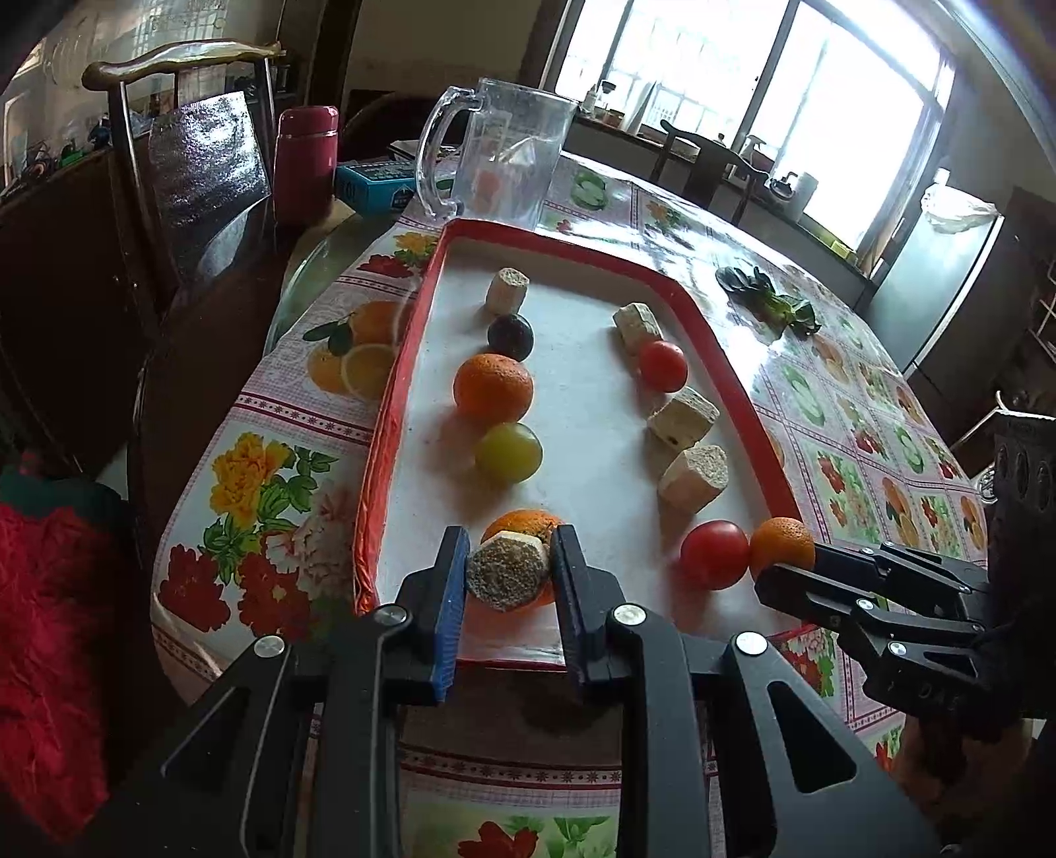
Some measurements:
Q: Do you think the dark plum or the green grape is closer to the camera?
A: the green grape
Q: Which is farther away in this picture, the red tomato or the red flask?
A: the red flask
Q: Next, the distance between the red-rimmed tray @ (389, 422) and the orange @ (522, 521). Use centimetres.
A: around 6.1 centimeters
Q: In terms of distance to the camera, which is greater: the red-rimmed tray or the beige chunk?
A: the red-rimmed tray
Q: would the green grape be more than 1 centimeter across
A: yes
